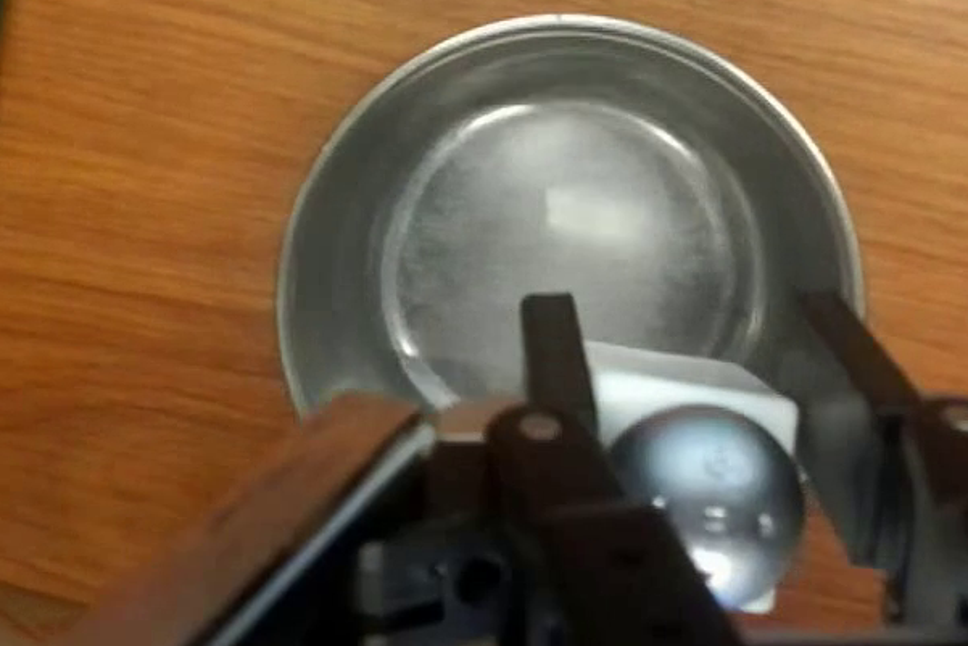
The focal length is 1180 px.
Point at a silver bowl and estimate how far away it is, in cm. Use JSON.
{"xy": [569, 160], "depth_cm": 28.8}
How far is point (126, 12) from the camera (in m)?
0.29
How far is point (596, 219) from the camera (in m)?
0.29
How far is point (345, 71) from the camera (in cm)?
29.2
